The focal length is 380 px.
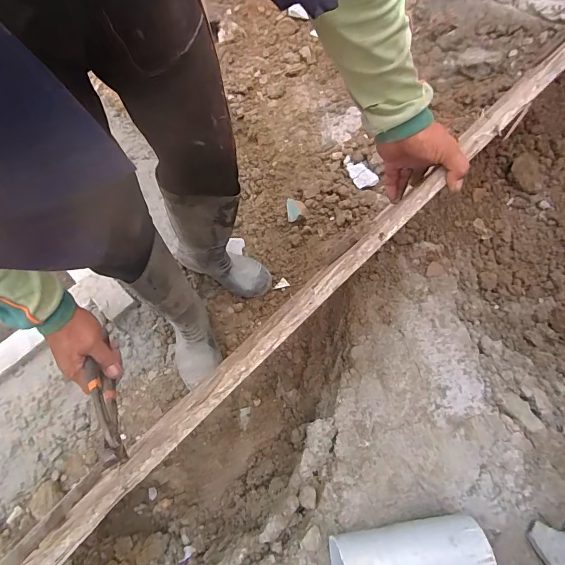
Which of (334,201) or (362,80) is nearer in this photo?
(362,80)

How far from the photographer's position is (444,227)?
82.1 centimetres

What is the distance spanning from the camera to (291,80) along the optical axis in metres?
1.096

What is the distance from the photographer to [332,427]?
0.650 metres

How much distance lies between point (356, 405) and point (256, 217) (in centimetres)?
59.7

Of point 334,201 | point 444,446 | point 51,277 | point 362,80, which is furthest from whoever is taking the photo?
point 334,201

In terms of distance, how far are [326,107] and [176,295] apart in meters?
0.661

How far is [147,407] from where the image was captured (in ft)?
2.930

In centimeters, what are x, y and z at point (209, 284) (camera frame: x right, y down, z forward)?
(-19.6, 0.6, 103.3)

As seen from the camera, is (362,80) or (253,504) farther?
(253,504)

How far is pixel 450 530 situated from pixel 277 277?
0.633 meters

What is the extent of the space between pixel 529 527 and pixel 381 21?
2.269 feet

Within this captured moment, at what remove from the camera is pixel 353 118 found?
996mm

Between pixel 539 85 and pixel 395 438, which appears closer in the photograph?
pixel 539 85

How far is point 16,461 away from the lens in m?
0.841

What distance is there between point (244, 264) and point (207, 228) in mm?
218

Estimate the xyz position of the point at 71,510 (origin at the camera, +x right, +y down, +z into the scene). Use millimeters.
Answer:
(-334, 360, 616)

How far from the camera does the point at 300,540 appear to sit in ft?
1.840

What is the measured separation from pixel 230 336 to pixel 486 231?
642mm

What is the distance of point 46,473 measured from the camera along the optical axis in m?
0.826

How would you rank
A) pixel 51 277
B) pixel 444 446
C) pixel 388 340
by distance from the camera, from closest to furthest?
pixel 51 277 < pixel 444 446 < pixel 388 340

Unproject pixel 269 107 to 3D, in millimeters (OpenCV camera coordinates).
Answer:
(-36, -500, 1078)

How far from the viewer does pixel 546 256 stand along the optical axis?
0.855m
